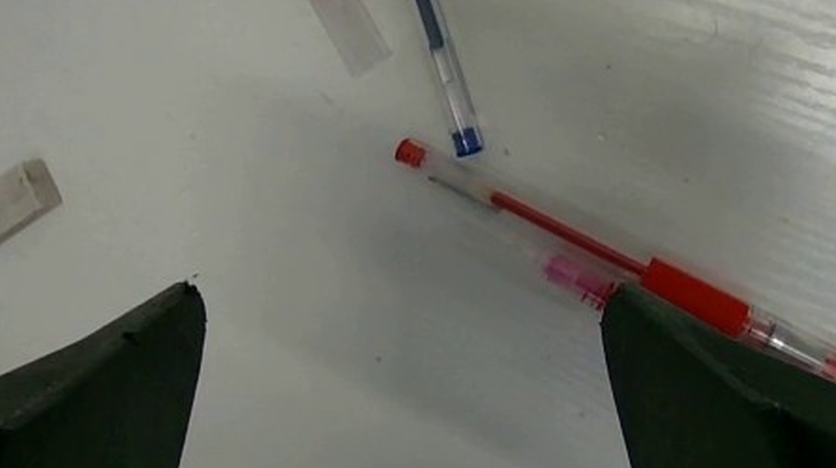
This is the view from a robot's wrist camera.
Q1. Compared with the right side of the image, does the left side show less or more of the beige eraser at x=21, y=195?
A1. More

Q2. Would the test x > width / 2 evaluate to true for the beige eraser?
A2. No

